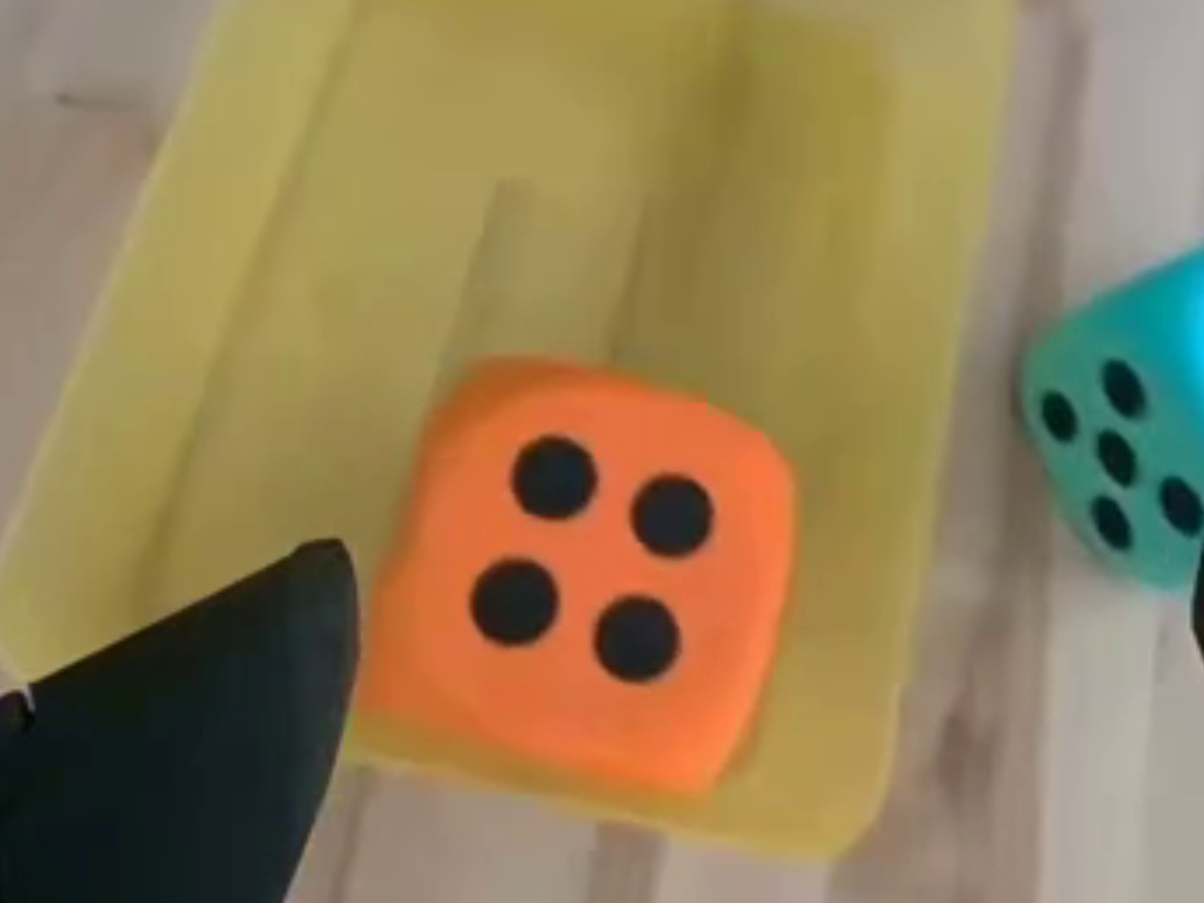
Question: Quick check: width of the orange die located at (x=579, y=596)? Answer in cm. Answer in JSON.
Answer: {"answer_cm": 7.8}

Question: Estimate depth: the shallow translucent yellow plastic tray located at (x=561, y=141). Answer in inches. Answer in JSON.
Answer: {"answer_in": 13.3}

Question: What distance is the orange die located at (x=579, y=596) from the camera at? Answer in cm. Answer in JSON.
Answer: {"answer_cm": 22.6}

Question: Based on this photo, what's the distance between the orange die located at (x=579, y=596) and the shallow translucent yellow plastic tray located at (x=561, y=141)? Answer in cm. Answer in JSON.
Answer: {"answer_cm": 16.2}

